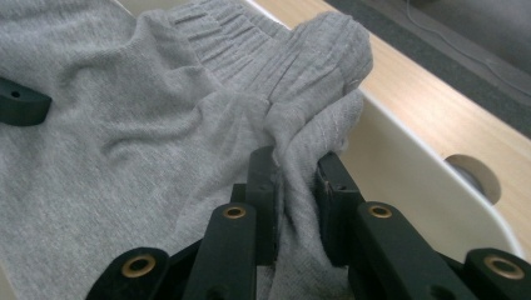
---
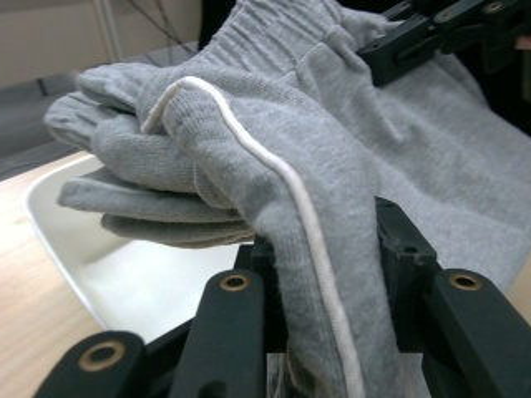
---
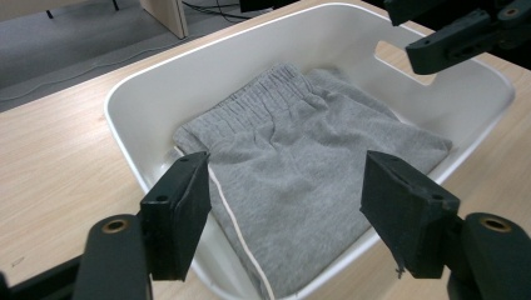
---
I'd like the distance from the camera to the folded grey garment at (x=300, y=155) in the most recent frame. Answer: 26.1 cm
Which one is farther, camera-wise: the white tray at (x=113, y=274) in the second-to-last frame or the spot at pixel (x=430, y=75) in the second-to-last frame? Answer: the white tray at (x=113, y=274) in the second-to-last frame
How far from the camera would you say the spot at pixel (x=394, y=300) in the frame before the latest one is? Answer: 7.8 cm
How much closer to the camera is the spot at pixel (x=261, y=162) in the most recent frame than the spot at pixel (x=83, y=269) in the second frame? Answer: 10.2 cm
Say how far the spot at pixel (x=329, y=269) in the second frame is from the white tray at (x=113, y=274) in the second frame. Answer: 30.5 cm
